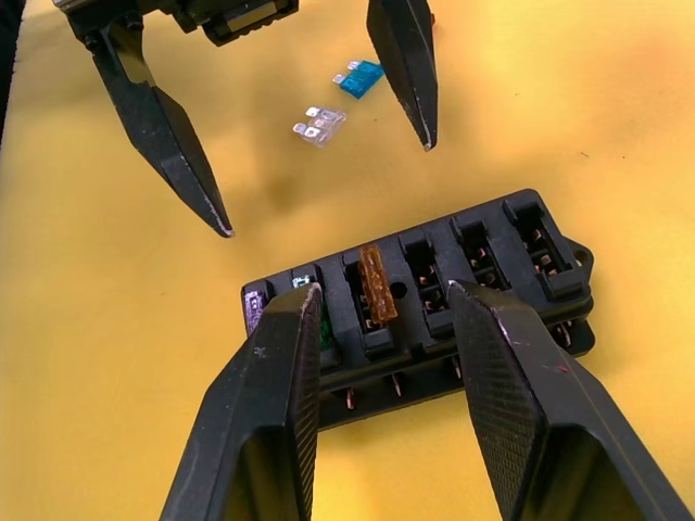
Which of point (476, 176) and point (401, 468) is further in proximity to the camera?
point (476, 176)

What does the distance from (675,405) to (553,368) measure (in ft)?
0.246

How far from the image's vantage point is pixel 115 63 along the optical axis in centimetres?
13.3

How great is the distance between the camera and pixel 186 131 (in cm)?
14.0

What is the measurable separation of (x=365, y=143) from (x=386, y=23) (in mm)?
50

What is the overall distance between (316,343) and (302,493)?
0.096 ft

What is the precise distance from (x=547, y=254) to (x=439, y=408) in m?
0.054

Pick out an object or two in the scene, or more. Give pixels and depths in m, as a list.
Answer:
- teal fuse (358, 76): 0.188 m
- pale grey fuse (320, 123): 0.186 m

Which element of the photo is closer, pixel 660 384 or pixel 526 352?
pixel 526 352

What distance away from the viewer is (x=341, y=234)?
0.158 meters

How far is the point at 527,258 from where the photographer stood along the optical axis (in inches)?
4.39

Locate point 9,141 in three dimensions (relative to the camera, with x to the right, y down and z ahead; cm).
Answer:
(-19.6, -6.8, 24.0)

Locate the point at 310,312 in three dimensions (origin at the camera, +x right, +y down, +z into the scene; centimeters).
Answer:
(-0.8, 1.0, 8.5)

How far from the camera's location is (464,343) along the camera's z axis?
0.101 metres

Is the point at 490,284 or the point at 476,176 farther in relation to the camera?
the point at 476,176

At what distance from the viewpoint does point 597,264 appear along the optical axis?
0.429 feet

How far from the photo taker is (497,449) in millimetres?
74

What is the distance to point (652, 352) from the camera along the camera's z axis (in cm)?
11.8
